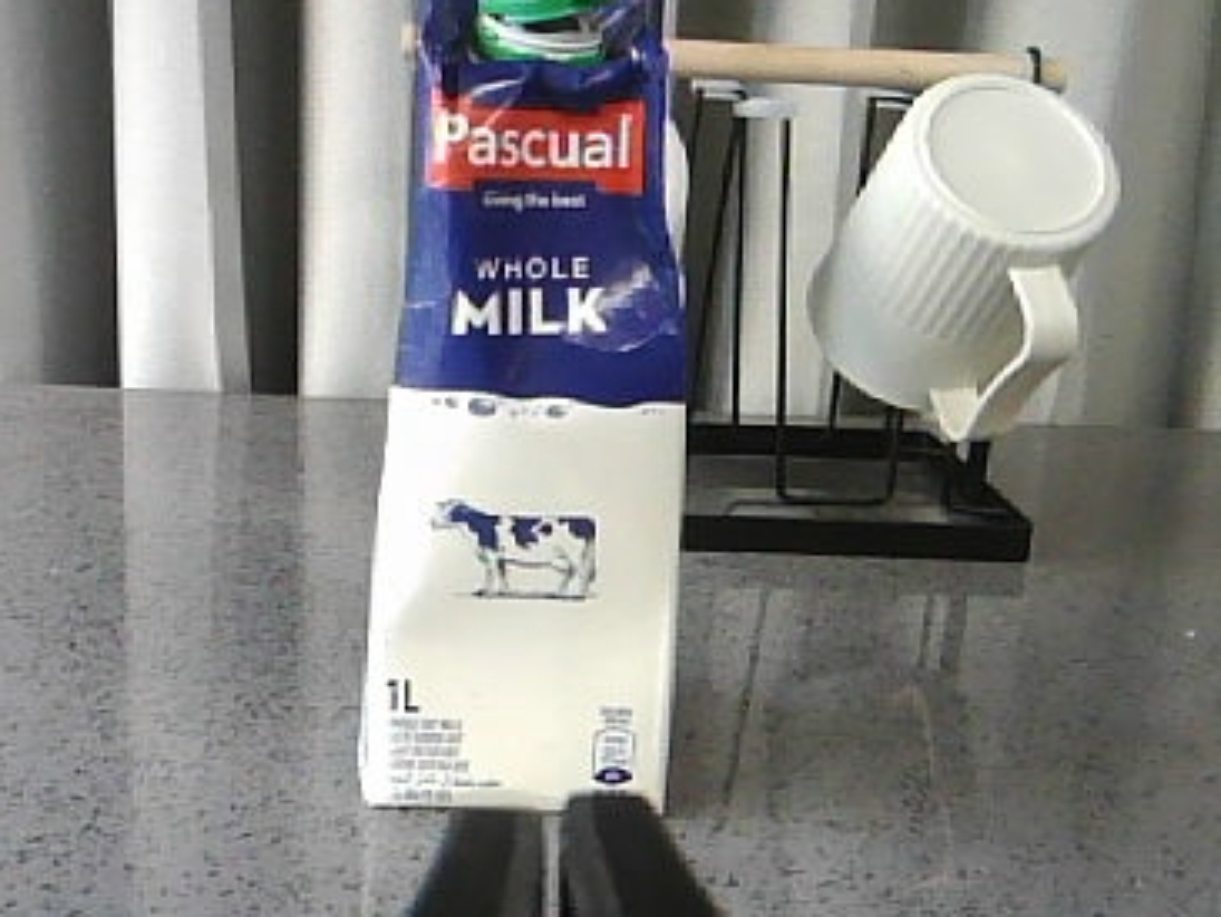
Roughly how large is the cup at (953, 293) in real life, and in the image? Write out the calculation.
Real size ≈ 11.7 cm
Endpoints: (891, 402), (1062, 103)
Size in the image = √((1062 - 891)² + (402 - 103)²) = 344 px
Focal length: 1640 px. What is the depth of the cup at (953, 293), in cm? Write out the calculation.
Depth = focal length · real size / size in the image = 1640 · 11.7 / 344 = 55.8 cm
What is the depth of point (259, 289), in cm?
76.7
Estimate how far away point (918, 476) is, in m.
0.679
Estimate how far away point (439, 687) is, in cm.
38.7
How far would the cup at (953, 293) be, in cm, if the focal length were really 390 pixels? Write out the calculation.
Depth = focal length · real size / size in the image = 390 · 11.7 / 344 = 13.3 cm
